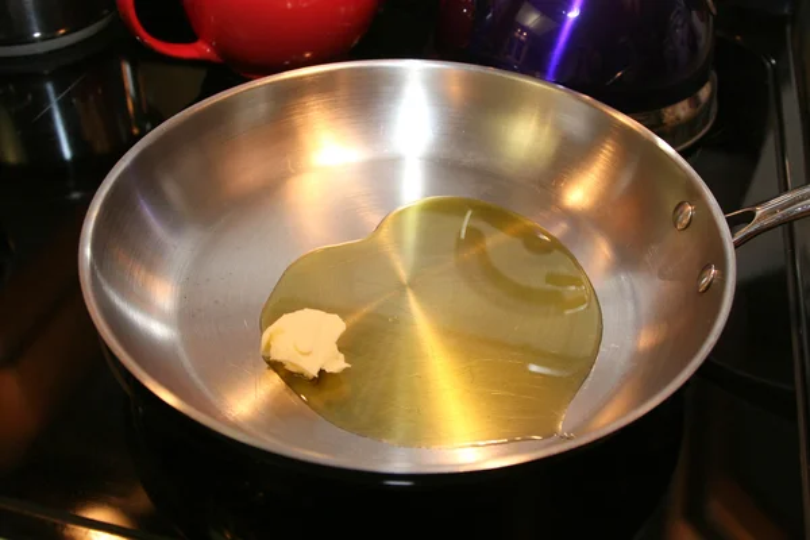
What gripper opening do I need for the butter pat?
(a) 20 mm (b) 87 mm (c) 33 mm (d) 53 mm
(c)
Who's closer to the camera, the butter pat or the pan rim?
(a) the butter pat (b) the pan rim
(b)
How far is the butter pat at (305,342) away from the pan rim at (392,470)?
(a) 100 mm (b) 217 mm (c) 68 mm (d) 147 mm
(a)
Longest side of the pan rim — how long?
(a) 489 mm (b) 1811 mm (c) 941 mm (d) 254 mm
(d)
